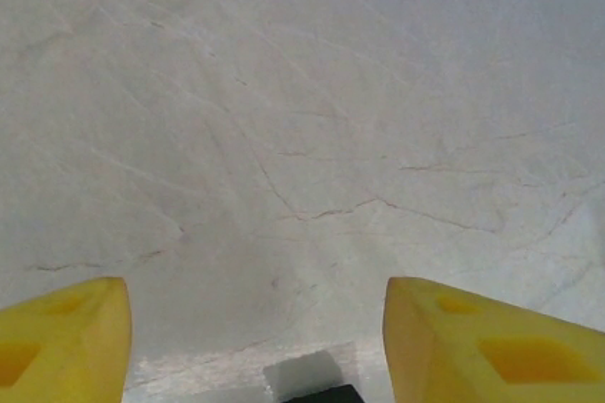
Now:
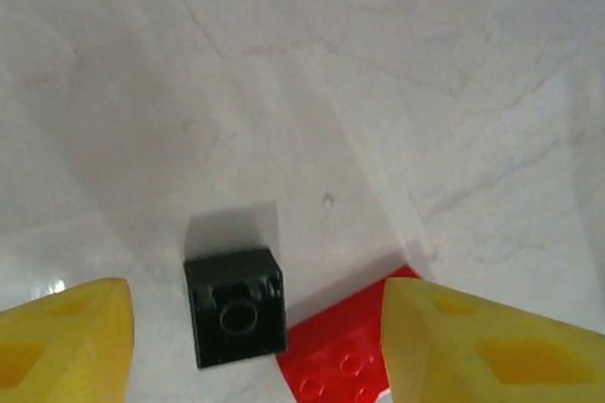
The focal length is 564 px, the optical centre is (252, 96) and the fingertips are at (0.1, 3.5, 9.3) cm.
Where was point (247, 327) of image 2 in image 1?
out of view
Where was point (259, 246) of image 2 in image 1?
[343, 383]
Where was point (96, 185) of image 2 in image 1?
[201, 340]
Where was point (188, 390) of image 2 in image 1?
out of view
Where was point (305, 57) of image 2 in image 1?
[368, 214]
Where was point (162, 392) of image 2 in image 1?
out of view
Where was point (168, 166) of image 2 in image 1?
[260, 319]
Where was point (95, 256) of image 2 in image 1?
out of view
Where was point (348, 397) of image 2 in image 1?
out of view
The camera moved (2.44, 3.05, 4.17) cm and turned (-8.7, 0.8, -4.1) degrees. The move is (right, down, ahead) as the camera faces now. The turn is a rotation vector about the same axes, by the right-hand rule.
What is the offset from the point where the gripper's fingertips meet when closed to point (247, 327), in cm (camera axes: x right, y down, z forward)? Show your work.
In image 1: out of view, so can't triangulate
Depth by eye ≈ 19.1 cm
Right of the camera = (x − centre x) × depth / focal length = (247 − 252) × 19.1 / 564 = -0.2 cm
Down from the camera = (y − centre y) × depth / focal length = (327 − 96) × 19.1 / 564 = 7.8 cm
From the fingertips = (right, down, depth) − fingertips = (-0.2, 7.8, 19.1) − (0.1, 3.5, 9.3) = (-0.3, 4.3, 9.8) cm
Would closing now pinch that exact spot? no
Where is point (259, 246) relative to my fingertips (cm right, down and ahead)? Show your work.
In image 1: (343, 383)
Lens distortion: small
Without the rotation = (343, 383) rotated by (8.7, -0.8, 4.1) degrees = (313, 287)
Disparity in x = 313 − 259 = 54 px
Pixels from centre = 313 − 252 = 61 px
Depth = (focal length × move right − pixels from centre × move ahead) / disparity = (564 × 2.44 − 61 × 4.17) / 54 = (1376.16 − 254.37) / 54 = 1121.79 / 54 = 20.8 cm
Right of the camera = (x − centre x) × depth / focal length = (259 − 252) × 20.8 / 564 = 0.3 cm
Down from the camera = (y − centre y) × depth / focal length = (246 − 96) × 20.8 / 564 = 5.5 cm
From the fingertips = (right, down, depth) − fingertips = (0.3, 5.5, 20.8) − (0.1, 3.5, 9.3) = (0.2, 2.0, 11.5) cm
Would closing now pinch that exact spot? no
